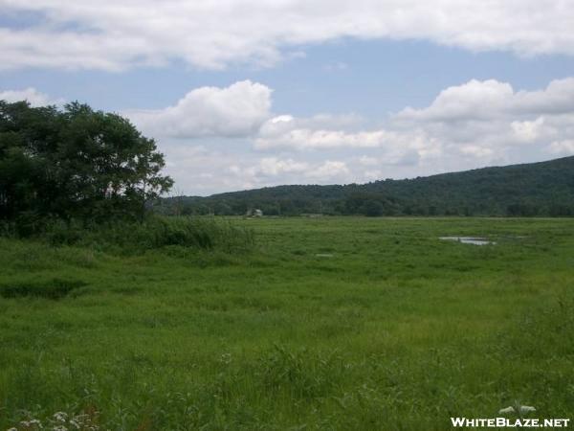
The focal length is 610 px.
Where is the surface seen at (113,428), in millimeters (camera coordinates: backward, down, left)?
(-5230, 1814, 1480)

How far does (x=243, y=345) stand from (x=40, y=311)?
17.2 ft

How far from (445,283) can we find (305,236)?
75.8ft

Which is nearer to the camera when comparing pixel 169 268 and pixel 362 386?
pixel 362 386

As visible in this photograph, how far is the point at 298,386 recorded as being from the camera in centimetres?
650

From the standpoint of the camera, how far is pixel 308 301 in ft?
43.8

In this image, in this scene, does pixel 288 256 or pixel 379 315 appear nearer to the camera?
pixel 379 315

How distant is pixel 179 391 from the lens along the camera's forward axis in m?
6.39

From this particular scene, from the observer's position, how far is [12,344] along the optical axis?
9.36 meters

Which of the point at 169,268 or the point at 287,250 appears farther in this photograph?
the point at 287,250

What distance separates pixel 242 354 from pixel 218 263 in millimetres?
10933

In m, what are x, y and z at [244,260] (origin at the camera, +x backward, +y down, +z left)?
(-19.45, 1.44, 1.35)

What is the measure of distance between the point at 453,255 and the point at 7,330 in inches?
673

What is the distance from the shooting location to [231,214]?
73938mm

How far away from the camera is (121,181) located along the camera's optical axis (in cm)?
2183

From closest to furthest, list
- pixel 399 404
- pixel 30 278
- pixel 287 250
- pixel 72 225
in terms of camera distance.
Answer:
1. pixel 399 404
2. pixel 30 278
3. pixel 72 225
4. pixel 287 250

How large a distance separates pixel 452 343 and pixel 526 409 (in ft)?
11.5

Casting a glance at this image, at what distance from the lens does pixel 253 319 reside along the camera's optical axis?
36.7 feet

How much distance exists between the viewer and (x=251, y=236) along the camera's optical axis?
22.4m

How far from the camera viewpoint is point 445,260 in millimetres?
21453

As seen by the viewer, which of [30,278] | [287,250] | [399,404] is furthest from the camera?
[287,250]

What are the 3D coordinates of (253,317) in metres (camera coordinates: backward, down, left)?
(-11.38, 1.89, 0.63)

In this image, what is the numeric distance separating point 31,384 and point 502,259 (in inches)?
766
